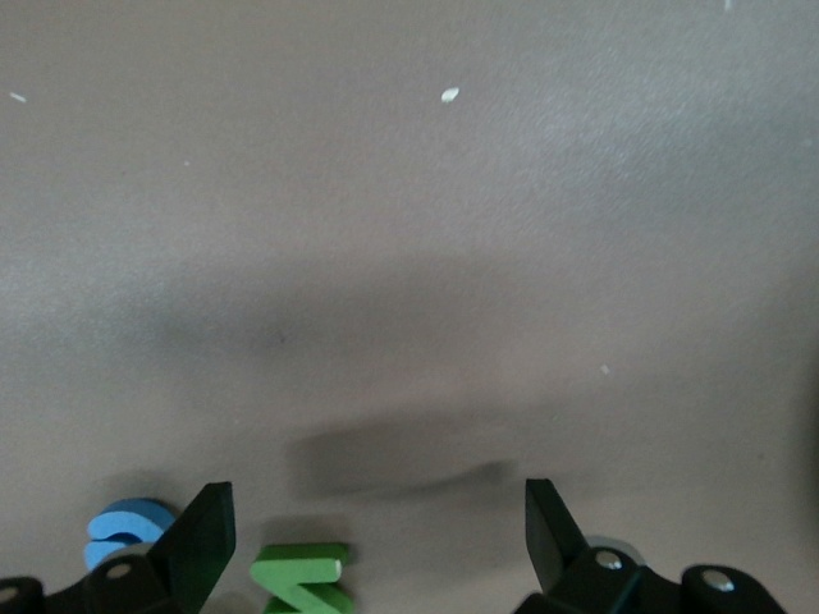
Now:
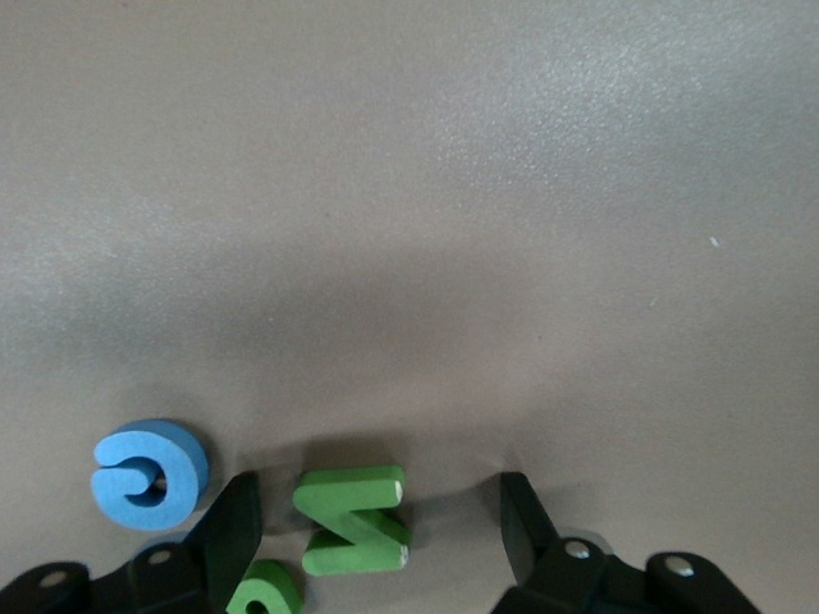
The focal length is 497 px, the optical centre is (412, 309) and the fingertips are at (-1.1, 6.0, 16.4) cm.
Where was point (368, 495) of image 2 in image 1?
[313, 571]
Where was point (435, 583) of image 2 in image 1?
out of view
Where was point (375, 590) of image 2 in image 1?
out of view
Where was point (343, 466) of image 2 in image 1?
[295, 542]
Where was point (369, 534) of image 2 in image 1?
[313, 603]
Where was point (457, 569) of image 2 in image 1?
out of view
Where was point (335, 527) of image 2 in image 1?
[286, 596]
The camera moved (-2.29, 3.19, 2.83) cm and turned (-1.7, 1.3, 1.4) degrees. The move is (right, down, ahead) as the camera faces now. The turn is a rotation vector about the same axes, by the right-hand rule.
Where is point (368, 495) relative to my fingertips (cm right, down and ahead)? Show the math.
In image 1: (313, 571)
Lens distortion: small
Without the rotation = (313, 571) rotated by (1.7, -1.3, -1.4) degrees = (309, 556)
Parallax in y = 556 - 495 = 61 px
Pixels from centre = 556 - 309 = 247 px
Depth = (focal length · move down - pixels from centre · move ahead) / parallax = (497 · 3.19 - 247 · 2.83) / 61 = (1585.43 - 699.01) / 61 = 886.42 / 61 = 14.5 cm
Right of the camera = (x - centre x) · depth / focal length = (368 - 412) · 14.5 / 497 = -1.3 cm
Down from the camera = (y - centre y) · depth / focal length = (495 - 309) · 14.5 / 497 = 5.4 cm
Offset = (right, down, depth) - fingertips = (-1.3, 5.4, 14.5) - (-1.1, 6.0, 16.4) = (-0.2, -0.6, -1.9) cm
Is that point where the fingertips would close? yes
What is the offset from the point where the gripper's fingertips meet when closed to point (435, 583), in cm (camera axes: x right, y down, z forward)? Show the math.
In image 1: out of view, so can't triangulate
Depth ≈ 15.4 cm
Right of the camera = (x - centre x) · depth / focal length = (435 - 412) · 15.4 / 497 = 0.7 cm
Down from the camera = (y - centre y) · depth / focal length = (583 - 309) · 15.4 / 497 = 8.5 cm
Offset = (right, down, depth) - fingertips = (0.7, 8.5, 15.4) - (-1.1, 6.0, 16.4) = (1.8, 2.5, -1.0) cm
Is that point where the fingertips would close? no
